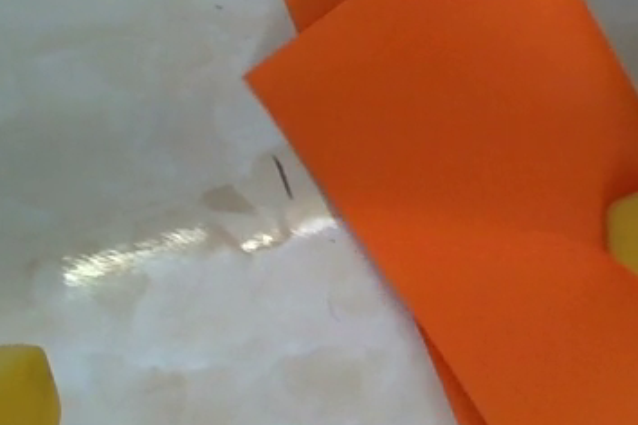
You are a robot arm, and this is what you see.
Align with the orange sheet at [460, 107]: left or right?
right
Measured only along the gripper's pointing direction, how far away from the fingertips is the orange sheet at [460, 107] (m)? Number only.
0.112
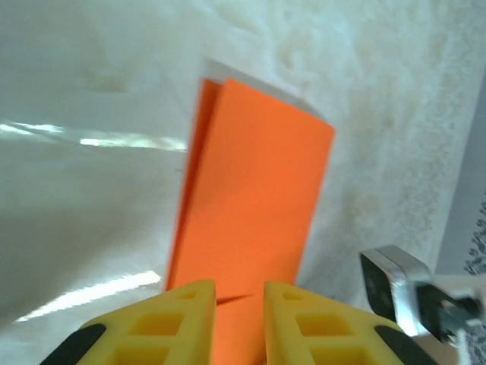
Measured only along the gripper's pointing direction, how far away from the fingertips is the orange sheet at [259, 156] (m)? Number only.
0.061
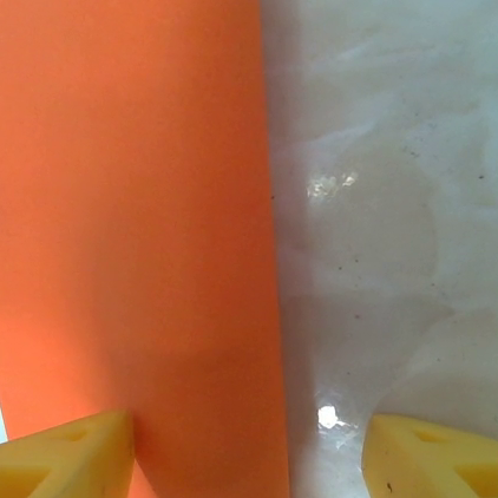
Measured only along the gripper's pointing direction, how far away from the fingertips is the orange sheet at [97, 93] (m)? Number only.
0.022
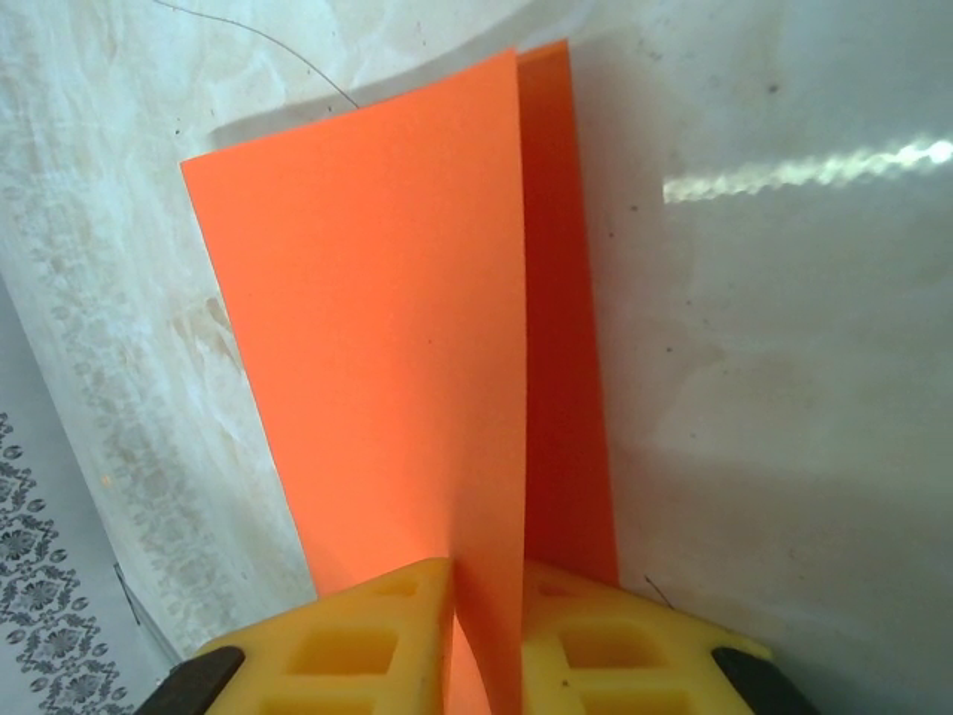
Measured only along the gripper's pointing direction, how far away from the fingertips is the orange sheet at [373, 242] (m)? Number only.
0.024
